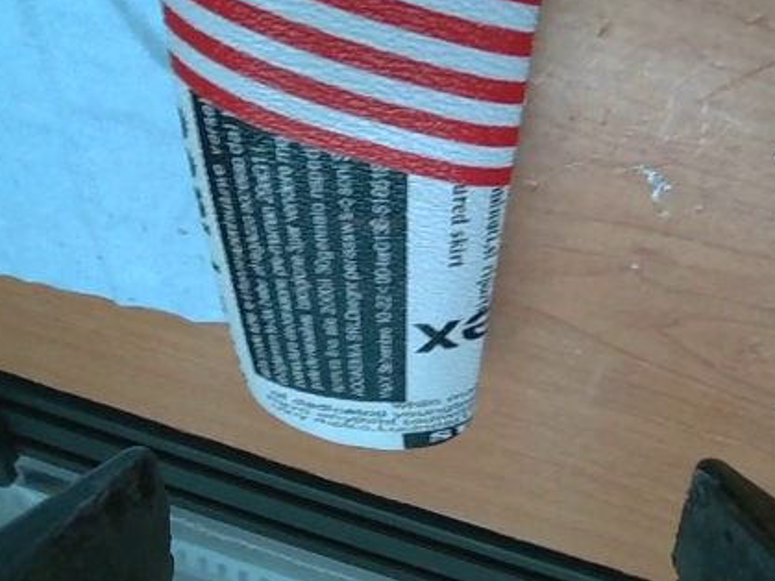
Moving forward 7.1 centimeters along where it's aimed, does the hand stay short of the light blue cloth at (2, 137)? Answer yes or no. Yes
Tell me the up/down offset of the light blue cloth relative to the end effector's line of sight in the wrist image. 0.7 centimeters up in the wrist view.
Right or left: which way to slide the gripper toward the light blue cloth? I'd say left.
